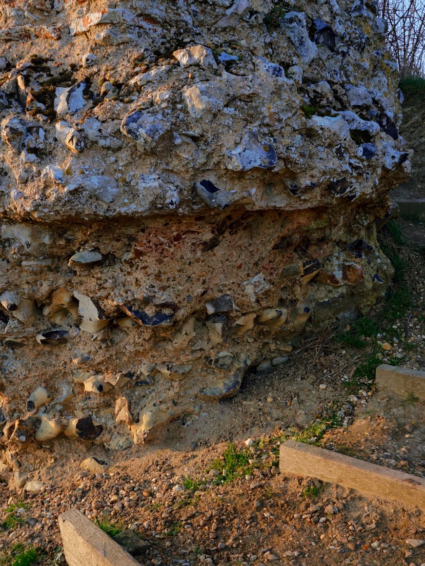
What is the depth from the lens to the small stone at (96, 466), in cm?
309.0
